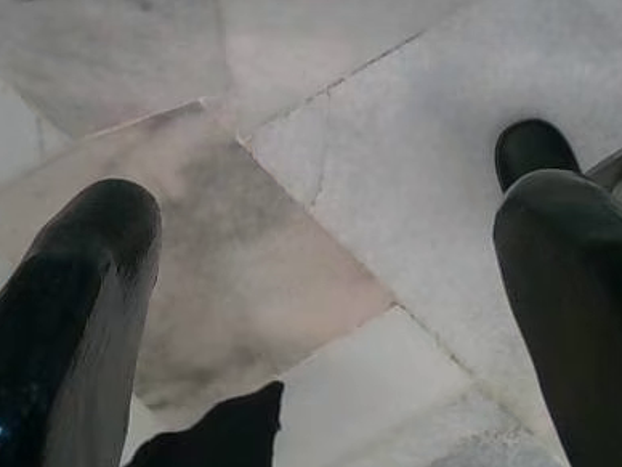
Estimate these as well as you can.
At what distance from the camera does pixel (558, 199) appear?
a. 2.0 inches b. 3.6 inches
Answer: b. 3.6 inches
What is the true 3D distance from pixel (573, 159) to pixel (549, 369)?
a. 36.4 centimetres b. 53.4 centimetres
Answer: b. 53.4 centimetres
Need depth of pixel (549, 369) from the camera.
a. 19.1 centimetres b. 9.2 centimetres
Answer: b. 9.2 centimetres
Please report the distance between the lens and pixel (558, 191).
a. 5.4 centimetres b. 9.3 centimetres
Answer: b. 9.3 centimetres
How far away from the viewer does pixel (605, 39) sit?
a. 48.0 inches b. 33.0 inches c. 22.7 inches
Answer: c. 22.7 inches
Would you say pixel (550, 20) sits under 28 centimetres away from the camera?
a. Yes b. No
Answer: b. No
